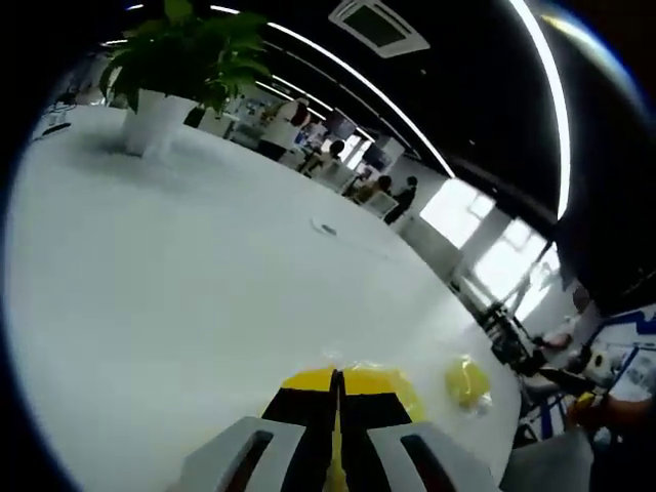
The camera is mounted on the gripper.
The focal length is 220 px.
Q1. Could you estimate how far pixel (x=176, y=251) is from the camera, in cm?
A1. Approx. 17 cm.

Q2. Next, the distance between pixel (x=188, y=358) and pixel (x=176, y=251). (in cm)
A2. Approx. 12 cm.

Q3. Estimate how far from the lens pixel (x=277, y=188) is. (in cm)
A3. Approx. 53 cm.

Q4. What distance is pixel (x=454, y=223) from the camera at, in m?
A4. Approx. 4.66 m.

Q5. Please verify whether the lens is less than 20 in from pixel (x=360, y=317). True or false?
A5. True.

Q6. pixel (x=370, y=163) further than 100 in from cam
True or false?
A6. True.

